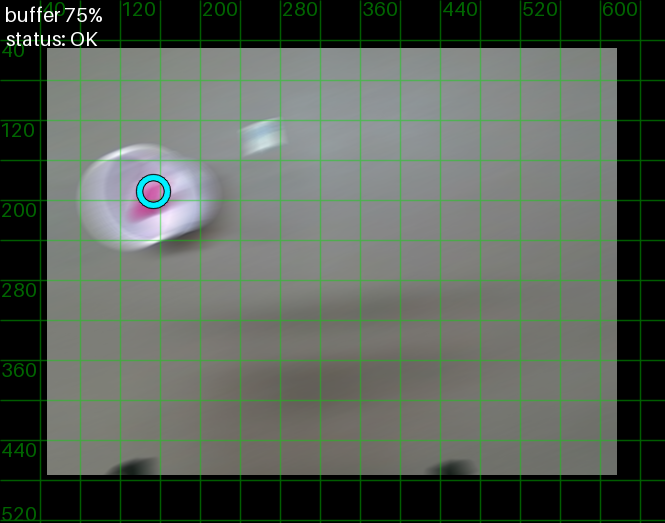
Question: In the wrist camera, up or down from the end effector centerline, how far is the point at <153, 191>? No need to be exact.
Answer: Up: 13 centimeters

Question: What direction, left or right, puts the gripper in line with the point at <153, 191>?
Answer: Left

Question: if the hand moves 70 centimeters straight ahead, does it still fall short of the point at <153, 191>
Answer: Nope

